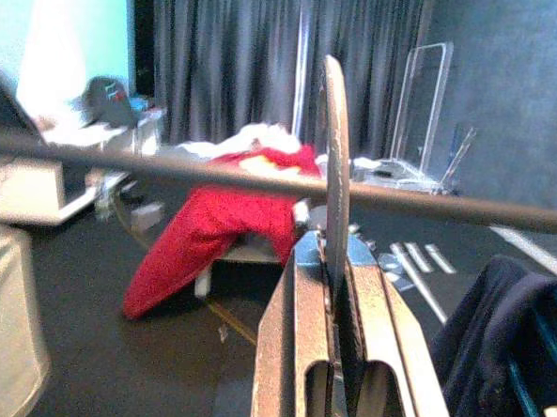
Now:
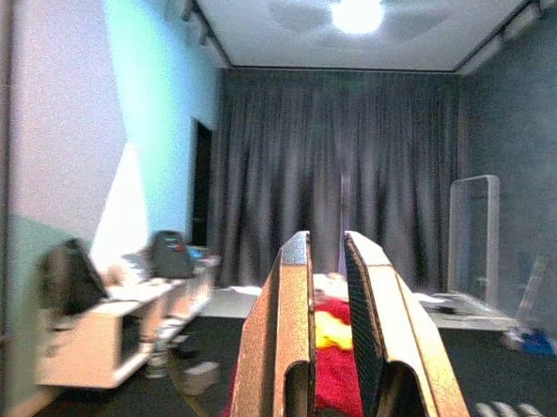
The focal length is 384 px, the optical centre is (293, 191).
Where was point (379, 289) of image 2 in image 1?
on the gripper
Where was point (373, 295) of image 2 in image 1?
on the gripper
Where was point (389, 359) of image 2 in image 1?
on the gripper
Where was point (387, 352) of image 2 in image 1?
on the gripper
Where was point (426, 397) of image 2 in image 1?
on the gripper
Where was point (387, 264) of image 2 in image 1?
on the gripper
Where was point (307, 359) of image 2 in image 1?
on the gripper
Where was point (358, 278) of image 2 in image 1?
on the gripper
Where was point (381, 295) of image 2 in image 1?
on the gripper
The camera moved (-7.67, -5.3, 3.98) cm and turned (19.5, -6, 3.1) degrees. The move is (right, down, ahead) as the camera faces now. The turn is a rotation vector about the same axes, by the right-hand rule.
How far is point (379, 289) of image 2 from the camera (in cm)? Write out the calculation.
Match in image 1: it moves with the camera, so can't triangulate
Depth by eye: about 8.0 cm
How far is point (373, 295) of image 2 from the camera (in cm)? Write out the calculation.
Match in image 1: it moves with the camera, so can't triangulate
Depth by eye: about 7.9 cm
